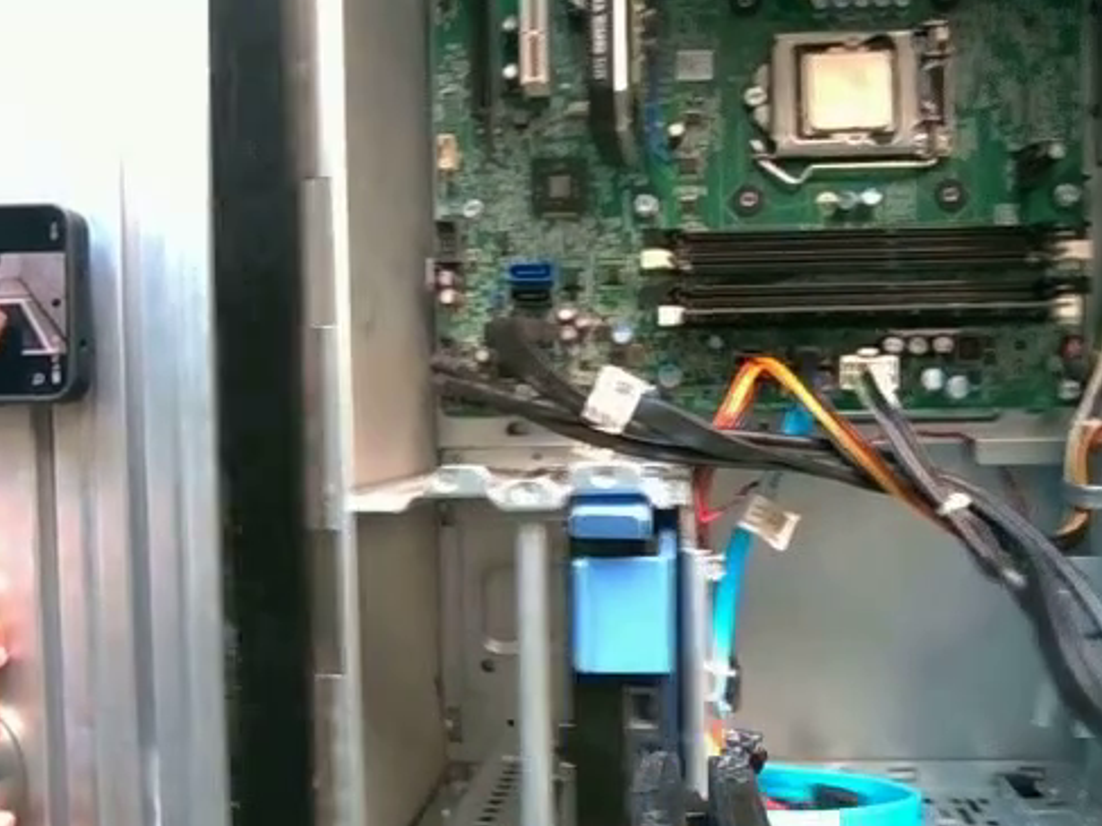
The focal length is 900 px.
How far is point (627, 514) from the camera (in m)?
0.197
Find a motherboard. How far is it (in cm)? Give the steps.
Location: (747, 118)
Endpoints: (435, 152), (1087, 152)
Size in the image = 1087 − 435 = 652 px
Physical size ≈ 24.5 cm
Depth = focal length × physical size ÷ size in the image = 900 × 24.5 ÷ 652 = 33.8 cm
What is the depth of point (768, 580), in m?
0.361
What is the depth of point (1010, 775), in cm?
35.1
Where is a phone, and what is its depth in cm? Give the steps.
Location: (3, 338)
Endpoints: (0, 208), (5, 402)
Size in the image = √((5 − 0)² + (402 − 208)²) = 194 px
Physical size ≈ 7.8 cm
Depth = focal length × physical size ÷ size in the image = 900 × 7.8 ÷ 194 = 36.2 cm
